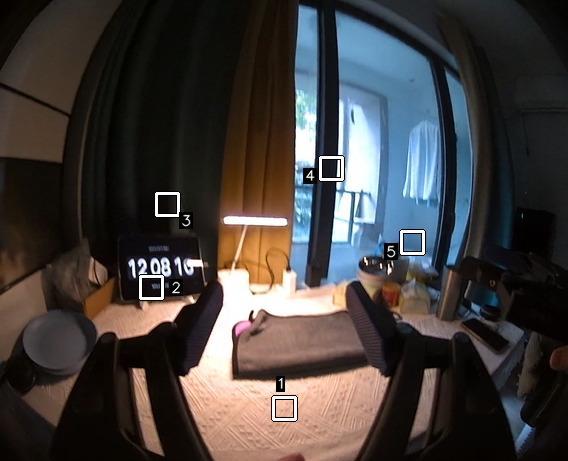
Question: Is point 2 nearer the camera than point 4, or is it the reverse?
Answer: point 2

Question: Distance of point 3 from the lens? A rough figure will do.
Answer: 56 centimetres

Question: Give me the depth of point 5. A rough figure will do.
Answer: 221 centimetres

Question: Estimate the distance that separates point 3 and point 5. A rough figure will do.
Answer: 250 centimetres

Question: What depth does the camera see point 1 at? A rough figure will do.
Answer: 25 centimetres

